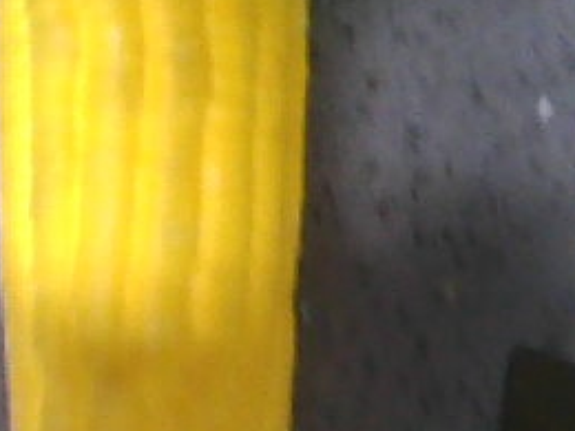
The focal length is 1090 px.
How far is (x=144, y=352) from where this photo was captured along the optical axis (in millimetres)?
150

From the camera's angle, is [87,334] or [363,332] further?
[363,332]

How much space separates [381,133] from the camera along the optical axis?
0.20 metres

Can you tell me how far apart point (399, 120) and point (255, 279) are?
0.06 metres

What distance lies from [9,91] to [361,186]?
0.242 ft

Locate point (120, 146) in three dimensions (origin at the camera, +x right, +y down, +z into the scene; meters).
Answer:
(-0.023, -0.009, 0.149)

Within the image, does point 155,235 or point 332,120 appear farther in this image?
point 332,120

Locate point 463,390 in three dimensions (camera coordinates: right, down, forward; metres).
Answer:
(0.031, 0.031, 0.205)

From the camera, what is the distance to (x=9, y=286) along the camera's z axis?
156mm

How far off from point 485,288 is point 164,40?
86 mm

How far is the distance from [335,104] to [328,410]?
0.181 ft

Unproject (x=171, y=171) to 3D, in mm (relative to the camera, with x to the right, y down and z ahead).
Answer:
(-16, -6, 150)

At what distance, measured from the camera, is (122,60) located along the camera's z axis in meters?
0.15

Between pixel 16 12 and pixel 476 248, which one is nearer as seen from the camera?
pixel 16 12

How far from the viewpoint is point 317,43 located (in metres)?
0.20

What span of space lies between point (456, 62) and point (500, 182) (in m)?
0.02

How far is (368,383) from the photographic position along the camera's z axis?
0.661 ft

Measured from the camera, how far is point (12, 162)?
0.15m

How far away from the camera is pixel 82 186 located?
0.490 ft

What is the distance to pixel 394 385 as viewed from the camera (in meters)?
0.20

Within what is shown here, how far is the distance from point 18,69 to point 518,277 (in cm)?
10.3
